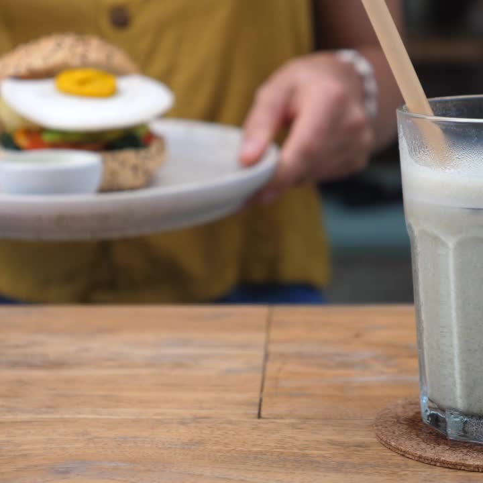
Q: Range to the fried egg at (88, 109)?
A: Its depth is about 94.3 centimetres.
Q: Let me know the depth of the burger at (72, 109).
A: Depth: 94.2 centimetres.
